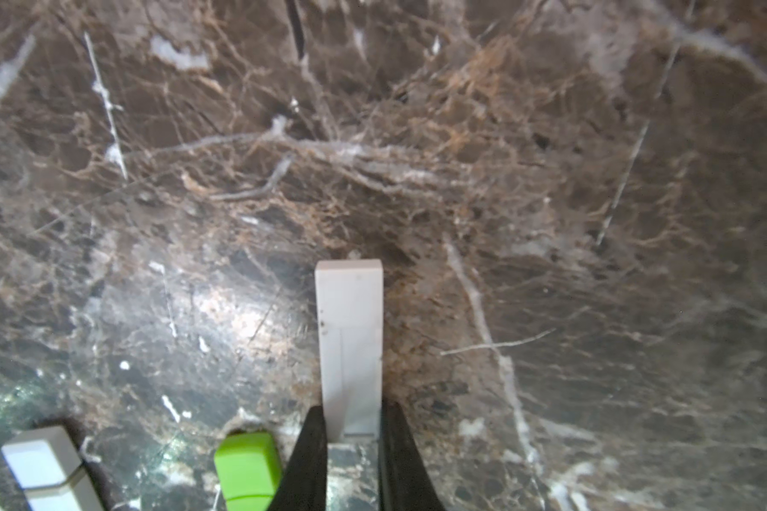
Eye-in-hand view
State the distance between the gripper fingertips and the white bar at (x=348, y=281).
About 4.9 cm.
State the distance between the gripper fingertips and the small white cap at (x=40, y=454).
About 10.9 cm.
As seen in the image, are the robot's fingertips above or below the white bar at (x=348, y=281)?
Below.
